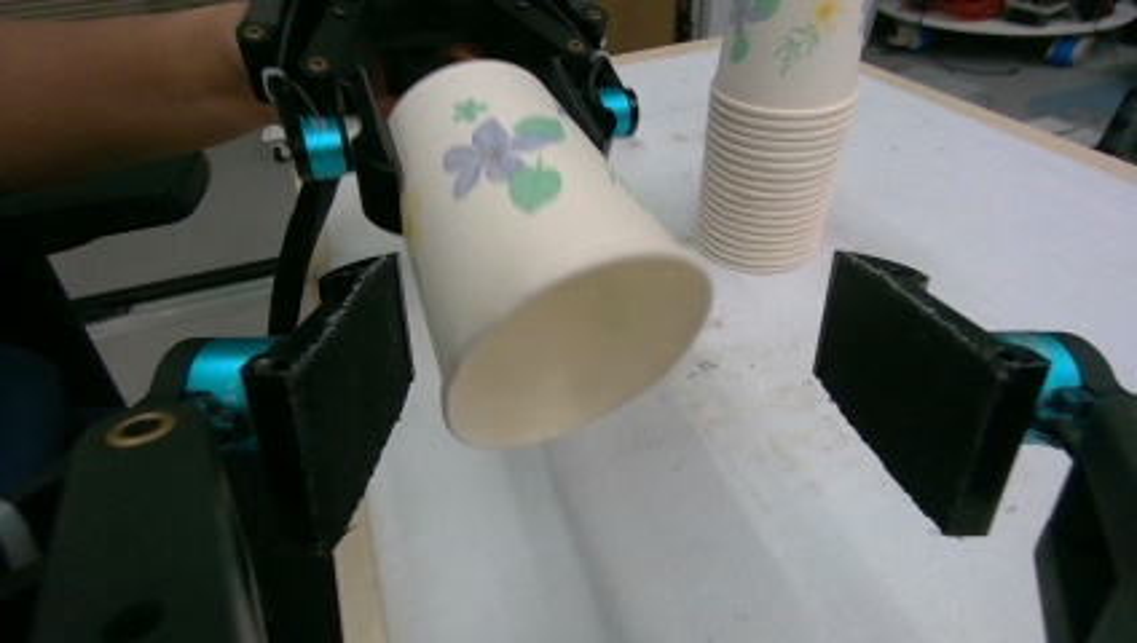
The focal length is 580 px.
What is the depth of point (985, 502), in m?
0.078
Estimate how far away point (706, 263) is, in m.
0.341
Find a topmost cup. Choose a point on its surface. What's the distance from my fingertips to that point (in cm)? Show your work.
Where the fingertips would meet: at (613, 365), depth ~ 11.2 cm
Topmost cup: at (795, 38), depth ~ 25.7 cm
Ahead = object depth - fingertip depth = 25.7 - 11.2 = 14.5 cm
Right of the fingertips ~ 9.2 cm
Down from the fingertips ~ -13.4 cm
Distance = sqrt(ahead**2 + right**2 + down**2) = sqrt(14.5**2 + 9.2**2 + (-13.4)**2) = 21.8 cm
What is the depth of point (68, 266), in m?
1.480
